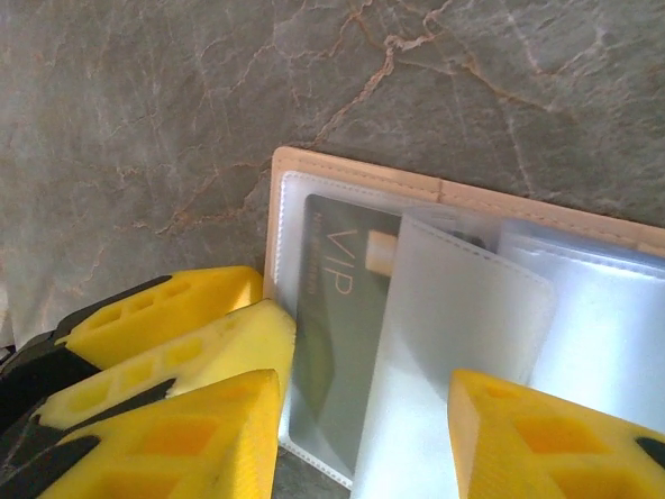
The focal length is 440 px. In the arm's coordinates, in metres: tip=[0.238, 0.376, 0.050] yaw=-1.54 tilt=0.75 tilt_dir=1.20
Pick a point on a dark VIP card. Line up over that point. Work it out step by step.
Dark VIP card: pixel (348, 239)
Going straight down, the gripper lands at: (405, 365)
Error right in the image ≈ -0.028 m
Error up in the image ≈ 0.025 m
Image right, in the arm's axes = (cos(yaw), sin(yaw)) = (cos(-1.54), sin(-1.54)) = (0.031, -1.000)
Image up, in the arm's axes = (-sin(yaw), cos(yaw)) = (1.000, 0.031)
Move = error right · image right + error up · image up = -0.028 · (0.031, -1.000) + 0.025 · (1.000, 0.031) = (0.024, 0.029) m
Goal = tip + move = (0.238, 0.376) + (0.024, 0.029) = (0.262, 0.405) m
Distance to move = √(0.024² + 0.029²) = 0.038 m
Already lined up (within 0.02 m)? 0.038 ≥ 0.02, so no
